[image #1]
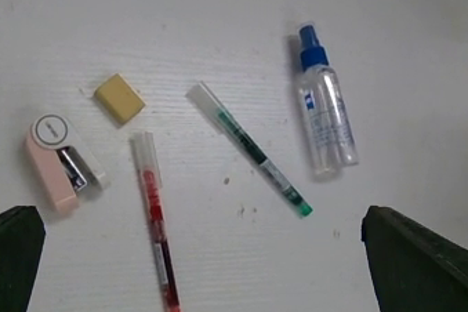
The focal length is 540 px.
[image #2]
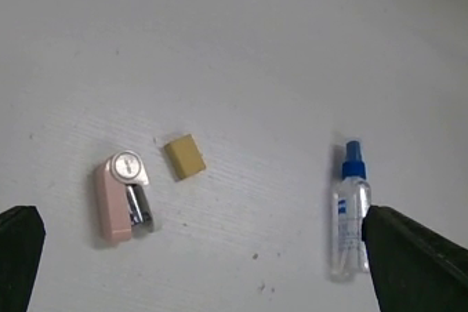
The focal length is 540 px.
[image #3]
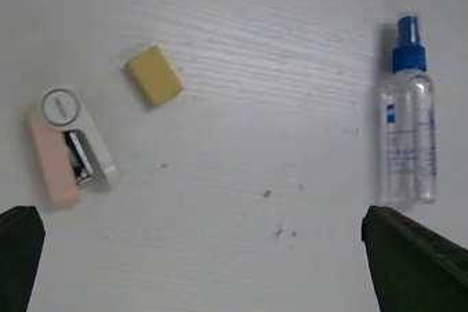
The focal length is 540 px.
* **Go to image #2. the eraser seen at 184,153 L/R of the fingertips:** Left
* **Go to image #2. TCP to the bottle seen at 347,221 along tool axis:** 0.19 metres
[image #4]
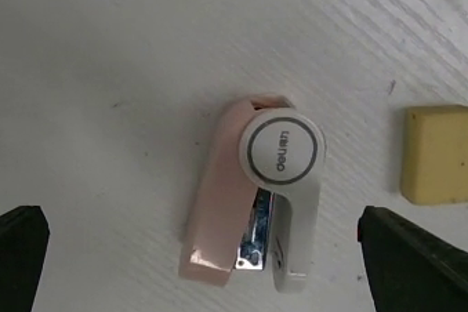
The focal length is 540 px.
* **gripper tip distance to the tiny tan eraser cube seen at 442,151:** 0.09 metres
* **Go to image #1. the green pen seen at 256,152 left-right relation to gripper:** Right
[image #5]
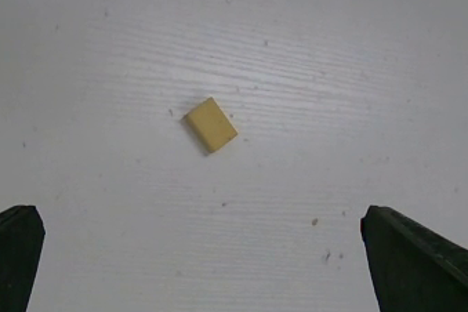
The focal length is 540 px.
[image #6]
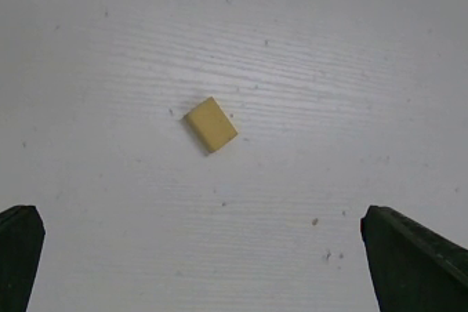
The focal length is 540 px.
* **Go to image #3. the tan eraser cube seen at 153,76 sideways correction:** Left: 0.04 metres
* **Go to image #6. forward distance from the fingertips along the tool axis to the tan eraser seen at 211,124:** 0.17 metres
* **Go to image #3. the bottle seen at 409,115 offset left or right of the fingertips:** Right: 0.13 metres
